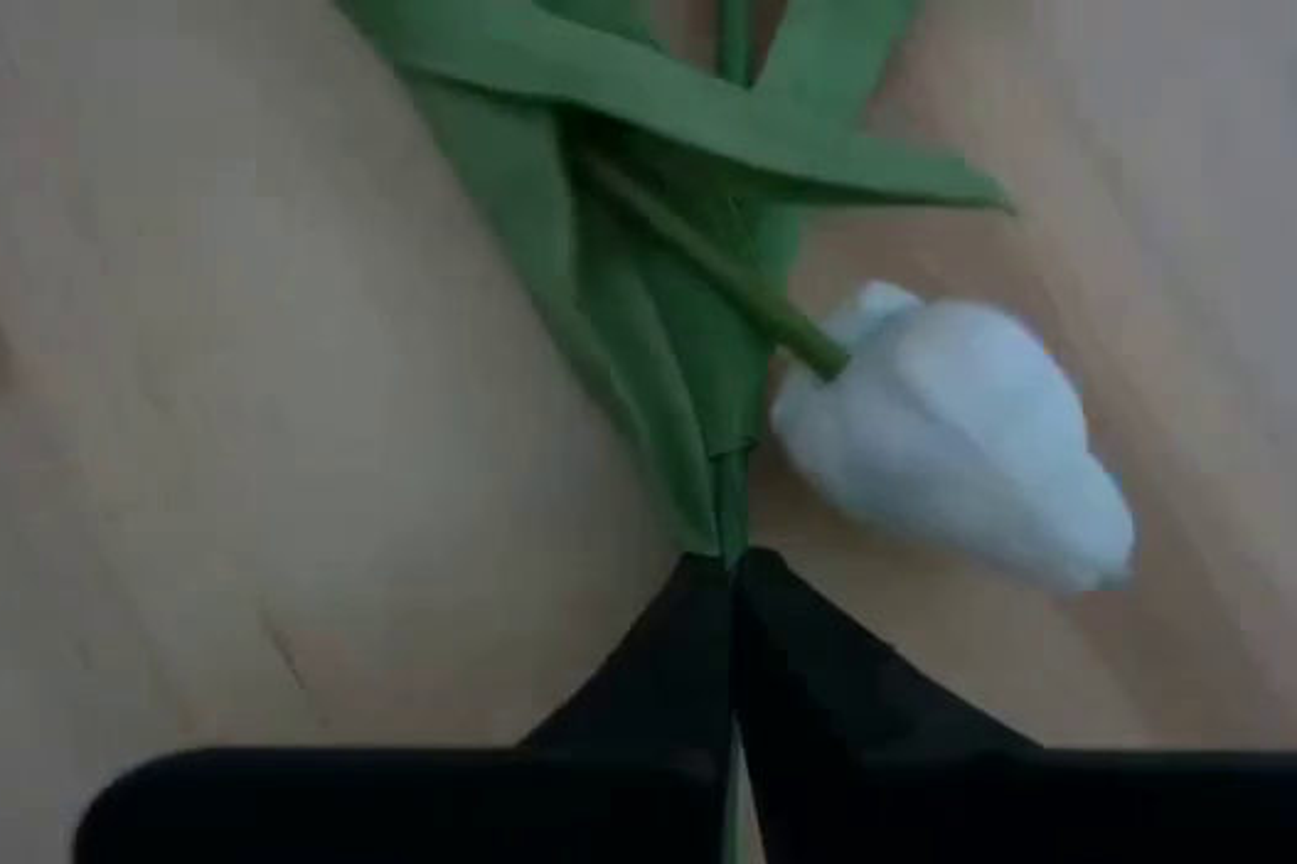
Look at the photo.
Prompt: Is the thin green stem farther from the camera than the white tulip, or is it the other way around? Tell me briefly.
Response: The thin green stem, by depth.

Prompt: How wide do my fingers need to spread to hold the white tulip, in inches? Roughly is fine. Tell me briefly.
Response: 1 in wide.

